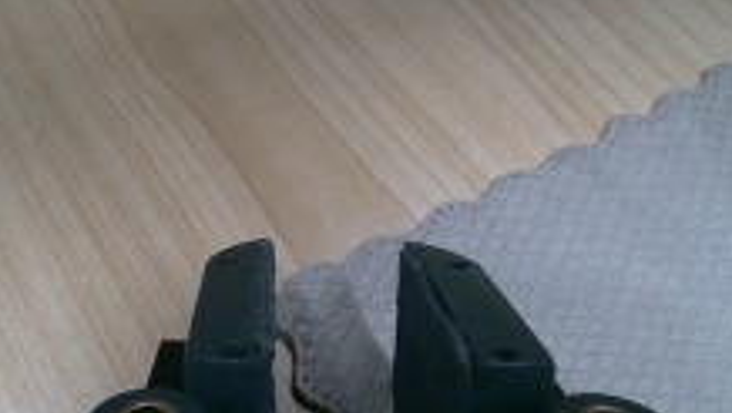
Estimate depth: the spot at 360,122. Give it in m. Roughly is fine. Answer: 0.14
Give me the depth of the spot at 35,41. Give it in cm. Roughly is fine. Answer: 14
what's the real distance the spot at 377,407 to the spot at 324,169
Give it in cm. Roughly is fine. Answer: 4
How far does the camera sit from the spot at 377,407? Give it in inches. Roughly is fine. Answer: 4
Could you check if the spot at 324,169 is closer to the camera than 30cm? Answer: Yes
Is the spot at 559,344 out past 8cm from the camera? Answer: Yes
